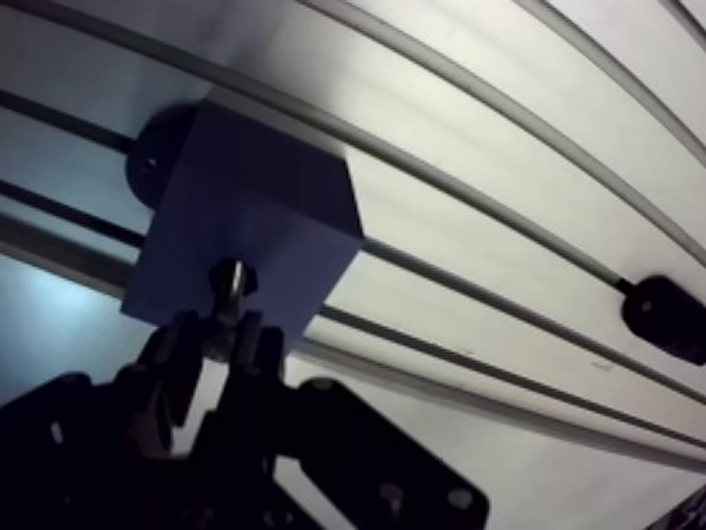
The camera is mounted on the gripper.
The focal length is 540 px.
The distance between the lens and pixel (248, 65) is 22.3 cm.
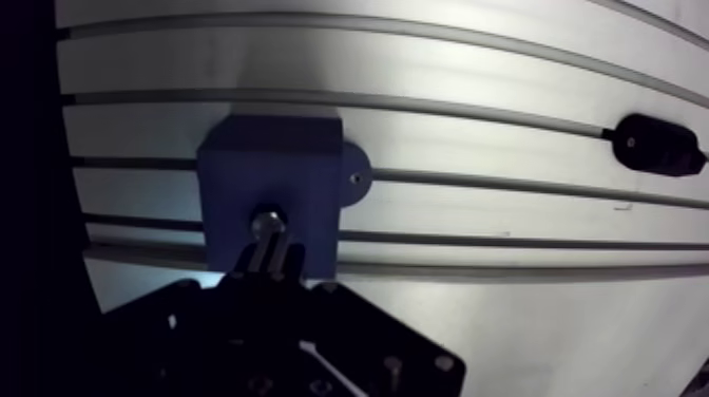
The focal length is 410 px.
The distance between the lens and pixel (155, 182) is 27.2 cm.
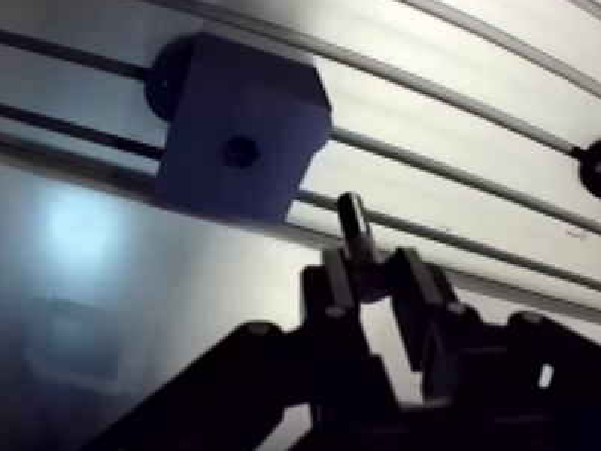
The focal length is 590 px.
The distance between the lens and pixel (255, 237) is 39.6 cm.
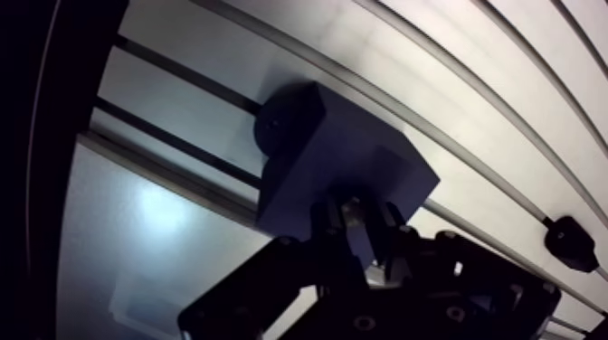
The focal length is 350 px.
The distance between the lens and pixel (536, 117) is 22.9 cm.
